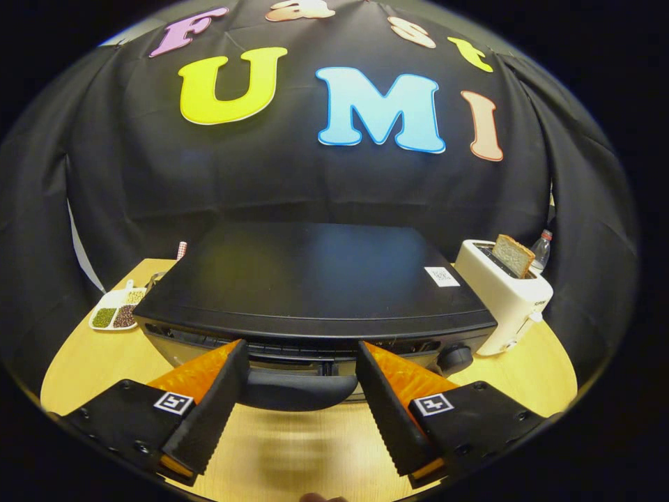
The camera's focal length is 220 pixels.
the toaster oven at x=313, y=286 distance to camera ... 7.5 inches
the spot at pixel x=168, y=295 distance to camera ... 6.0 inches
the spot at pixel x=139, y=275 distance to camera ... 17.4 inches
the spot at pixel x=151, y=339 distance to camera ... 5.3 inches
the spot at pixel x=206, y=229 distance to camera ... 21.9 inches
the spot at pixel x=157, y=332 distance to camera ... 5.2 inches
